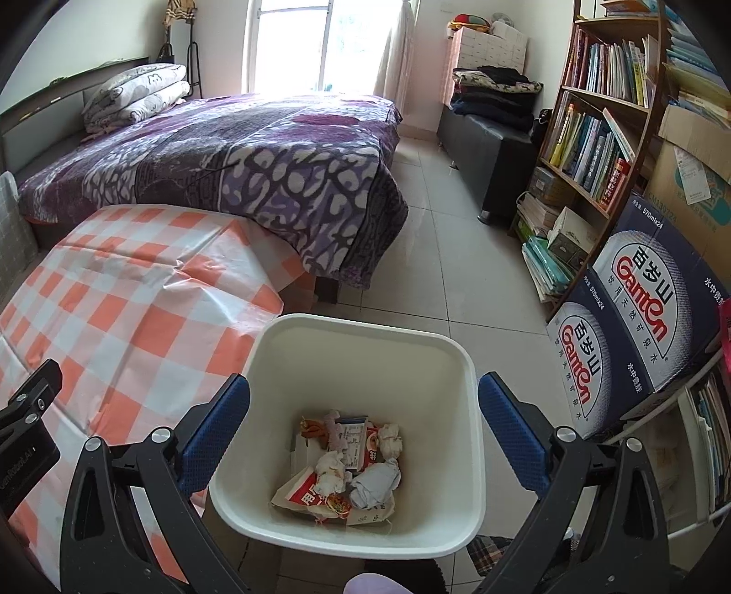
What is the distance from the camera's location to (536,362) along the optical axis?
613 millimetres

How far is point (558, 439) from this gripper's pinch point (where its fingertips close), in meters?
0.09

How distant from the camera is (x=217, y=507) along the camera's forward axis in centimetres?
14.7

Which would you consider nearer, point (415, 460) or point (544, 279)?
point (415, 460)

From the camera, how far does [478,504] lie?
0.17 m

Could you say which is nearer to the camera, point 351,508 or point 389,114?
point 351,508

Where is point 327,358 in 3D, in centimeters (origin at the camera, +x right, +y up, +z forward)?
(-4.5, -7.0, 32.5)

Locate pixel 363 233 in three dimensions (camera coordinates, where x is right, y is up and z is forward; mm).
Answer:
(-4, 113, 480)

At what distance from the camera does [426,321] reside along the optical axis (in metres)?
0.67

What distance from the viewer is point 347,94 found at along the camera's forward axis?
1.35 meters

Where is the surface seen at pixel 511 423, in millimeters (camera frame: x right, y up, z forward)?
(48, -41, 77)

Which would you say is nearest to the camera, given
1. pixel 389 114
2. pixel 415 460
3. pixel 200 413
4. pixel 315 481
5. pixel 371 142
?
pixel 200 413

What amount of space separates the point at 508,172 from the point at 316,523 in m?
1.15

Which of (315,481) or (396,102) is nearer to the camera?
(315,481)

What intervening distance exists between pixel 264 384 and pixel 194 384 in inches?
3.14

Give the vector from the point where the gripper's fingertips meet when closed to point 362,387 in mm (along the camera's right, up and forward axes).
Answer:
(-6, -82, 234)

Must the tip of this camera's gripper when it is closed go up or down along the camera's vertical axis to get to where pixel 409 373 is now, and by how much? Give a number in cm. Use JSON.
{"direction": "down", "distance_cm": 5.0}

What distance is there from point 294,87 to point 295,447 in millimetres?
2689

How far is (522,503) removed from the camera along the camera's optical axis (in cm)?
37.1

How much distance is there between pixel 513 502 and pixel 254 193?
75.1 cm

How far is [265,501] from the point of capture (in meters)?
0.26

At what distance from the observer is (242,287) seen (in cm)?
33.9

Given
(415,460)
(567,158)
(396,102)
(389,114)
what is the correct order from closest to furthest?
(415,460) < (567,158) < (389,114) < (396,102)

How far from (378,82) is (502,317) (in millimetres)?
2048

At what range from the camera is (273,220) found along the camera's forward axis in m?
0.47

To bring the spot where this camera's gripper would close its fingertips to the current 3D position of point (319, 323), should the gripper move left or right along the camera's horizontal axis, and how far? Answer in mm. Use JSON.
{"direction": "left", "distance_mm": 50}

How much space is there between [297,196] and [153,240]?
0.25m
